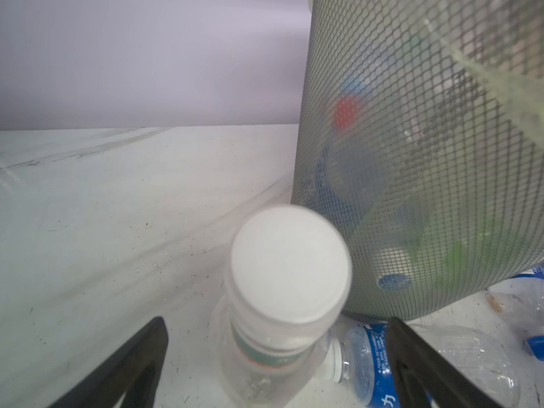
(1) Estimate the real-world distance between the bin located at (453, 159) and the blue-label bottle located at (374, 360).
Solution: 16 centimeters.
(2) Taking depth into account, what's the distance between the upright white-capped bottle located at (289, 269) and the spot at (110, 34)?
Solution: 47 centimeters.
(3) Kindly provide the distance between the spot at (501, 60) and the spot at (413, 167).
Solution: 5 centimeters.
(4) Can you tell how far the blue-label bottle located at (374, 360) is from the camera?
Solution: 18 centimeters.
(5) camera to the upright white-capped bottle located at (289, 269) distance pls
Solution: 7 centimeters.
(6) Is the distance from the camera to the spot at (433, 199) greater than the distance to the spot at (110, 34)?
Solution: No.
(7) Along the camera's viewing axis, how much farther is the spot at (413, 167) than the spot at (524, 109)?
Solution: 4 centimeters.
